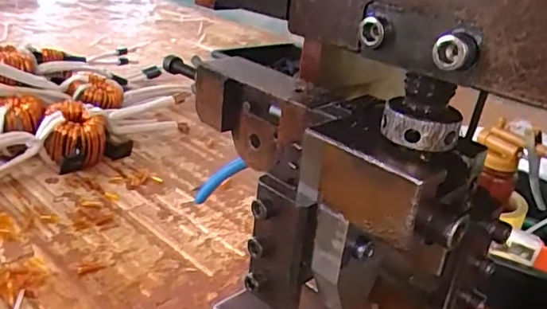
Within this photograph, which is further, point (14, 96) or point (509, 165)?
point (14, 96)

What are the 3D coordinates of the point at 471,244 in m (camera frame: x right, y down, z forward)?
(0.085, 0.039, 0.220)

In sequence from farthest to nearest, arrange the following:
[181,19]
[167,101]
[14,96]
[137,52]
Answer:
[181,19] > [137,52] > [167,101] > [14,96]

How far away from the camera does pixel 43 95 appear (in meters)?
0.71

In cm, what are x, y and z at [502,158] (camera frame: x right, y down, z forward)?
(24.1, 0.5, 53.8)

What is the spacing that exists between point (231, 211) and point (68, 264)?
0.19 m

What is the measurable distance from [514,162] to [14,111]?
0.61 metres

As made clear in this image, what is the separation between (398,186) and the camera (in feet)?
0.59

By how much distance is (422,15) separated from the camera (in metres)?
0.17

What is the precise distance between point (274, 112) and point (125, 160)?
0.47 meters

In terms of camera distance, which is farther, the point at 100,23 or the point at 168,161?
the point at 100,23

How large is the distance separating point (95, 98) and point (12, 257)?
1.068 feet

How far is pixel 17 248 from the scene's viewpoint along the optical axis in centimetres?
51.8

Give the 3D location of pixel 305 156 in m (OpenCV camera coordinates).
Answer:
(0.013, 0.001, 0.210)

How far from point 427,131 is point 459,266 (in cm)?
7.3

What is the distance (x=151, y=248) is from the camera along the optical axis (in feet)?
1.76

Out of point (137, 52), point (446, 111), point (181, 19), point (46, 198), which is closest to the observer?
point (446, 111)

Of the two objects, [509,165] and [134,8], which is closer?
[509,165]

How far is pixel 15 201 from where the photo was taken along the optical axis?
60.1 centimetres

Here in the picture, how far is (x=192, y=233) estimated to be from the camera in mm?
570

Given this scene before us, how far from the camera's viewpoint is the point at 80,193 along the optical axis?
0.62 m

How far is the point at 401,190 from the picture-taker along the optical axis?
17.9 centimetres

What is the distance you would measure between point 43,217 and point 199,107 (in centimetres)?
34.4
